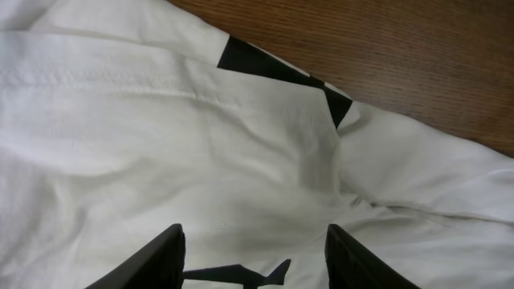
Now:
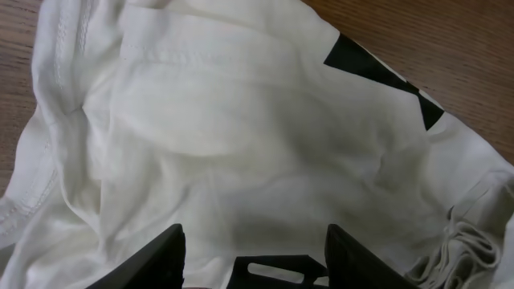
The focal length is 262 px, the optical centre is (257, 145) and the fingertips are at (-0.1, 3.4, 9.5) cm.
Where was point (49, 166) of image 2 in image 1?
out of view
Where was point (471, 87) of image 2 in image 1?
[387, 74]
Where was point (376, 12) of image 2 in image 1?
[272, 11]
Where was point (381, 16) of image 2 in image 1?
[279, 15]
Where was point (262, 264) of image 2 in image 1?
[196, 279]
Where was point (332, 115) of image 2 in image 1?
[232, 118]
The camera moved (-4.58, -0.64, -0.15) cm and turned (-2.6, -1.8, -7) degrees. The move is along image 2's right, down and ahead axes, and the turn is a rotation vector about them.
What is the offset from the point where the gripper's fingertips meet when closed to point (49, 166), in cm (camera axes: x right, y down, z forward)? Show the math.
In image 1: out of view, so can't triangulate
Estimated depth ≈ 13.4 cm
Right of the camera ≈ -10.8 cm
Down from the camera ≈ 1.1 cm
From the fingertips = (right, down, depth) - fingertips = (-10.8, 1.1, 13.4) - (-0.1, 3.4, 9.5) = (-10.7, -2.3, 3.9) cm
If I closed now, would that point be between the fingertips? no
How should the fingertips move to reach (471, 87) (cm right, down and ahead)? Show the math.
In image 1: (387, 74)
Lens distortion: small
With the camera's turn undone = (387, 74) rotated by (2.6, 1.8, 7) degrees = (408, 77)
Parallax in x = 408 - 471 = -63 px
Pixels from centre = 408 - 257 = 151 px
Depth = (focal length · move right - pixels from centre · move ahead) / parallax = (262 · (-4.58) - 151 · (-0.15)) / (-63) = (-1199.96 - (-22.65)) / (-63) = -1177.31 / (-63) = 18.7 cm
Right of the camera ≈ 15.5 cm
Down from the camera ≈ -4.2 cm
From the fingertips = (right, down, depth) - fingertips = (15.5, -4.2, 18.7) - (-0.1, 3.4, 9.5) = (15.6, -7.6, 9.2) cm
If I closed now, would that point be between the fingertips? no
